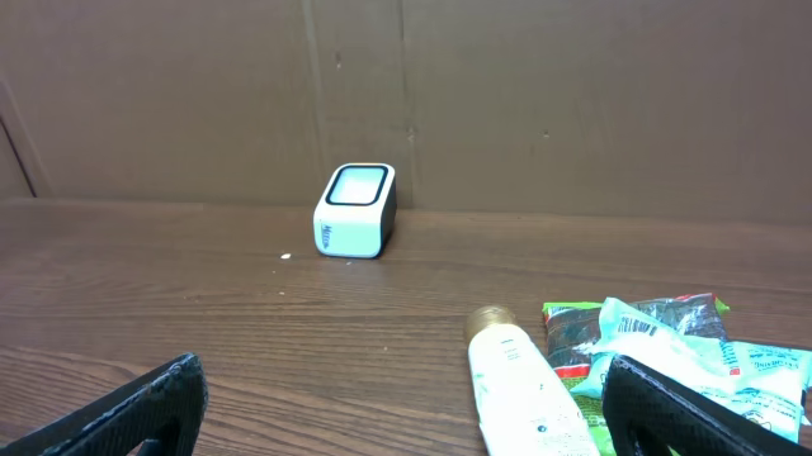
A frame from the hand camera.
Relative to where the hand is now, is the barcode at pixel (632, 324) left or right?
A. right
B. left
A

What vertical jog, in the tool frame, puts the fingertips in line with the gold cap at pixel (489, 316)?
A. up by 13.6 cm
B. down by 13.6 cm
B

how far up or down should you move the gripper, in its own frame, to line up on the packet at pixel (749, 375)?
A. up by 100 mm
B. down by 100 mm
B

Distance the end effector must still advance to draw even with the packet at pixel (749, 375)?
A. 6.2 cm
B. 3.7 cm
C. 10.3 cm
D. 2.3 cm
C

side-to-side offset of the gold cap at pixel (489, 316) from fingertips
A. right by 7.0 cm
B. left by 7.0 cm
A

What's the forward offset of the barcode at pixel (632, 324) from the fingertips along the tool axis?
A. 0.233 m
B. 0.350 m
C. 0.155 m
C

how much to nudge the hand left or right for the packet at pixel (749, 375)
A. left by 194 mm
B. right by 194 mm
B

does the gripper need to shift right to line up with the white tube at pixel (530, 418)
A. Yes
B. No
A

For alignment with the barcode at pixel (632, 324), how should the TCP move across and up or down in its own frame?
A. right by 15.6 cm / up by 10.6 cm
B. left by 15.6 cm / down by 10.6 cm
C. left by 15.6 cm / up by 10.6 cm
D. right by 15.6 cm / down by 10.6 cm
D

